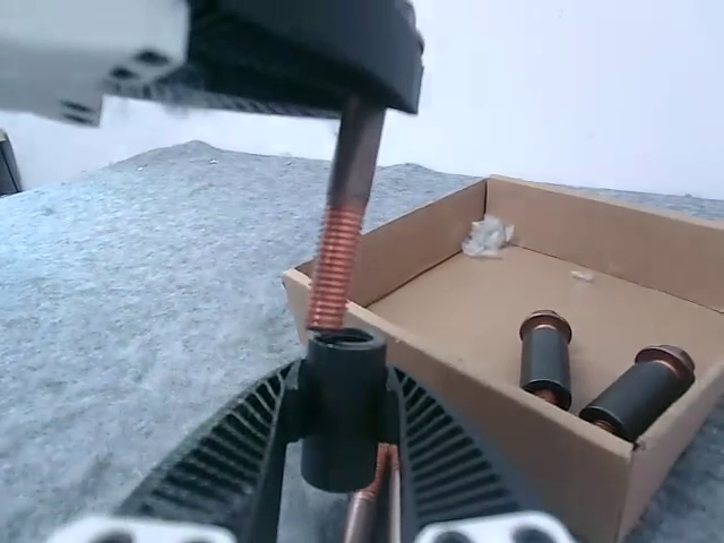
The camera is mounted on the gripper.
viewer distance to the cardboard box at (453,362): 6 inches
the black sleeve at (339,368) camera depth: 4 inches
camera-to-surface at (196,475) distance: 3 inches
the surface at (28,467) depth from viewpoint: 8 inches
sensor-to-surface at (498,236) distance: 12 inches
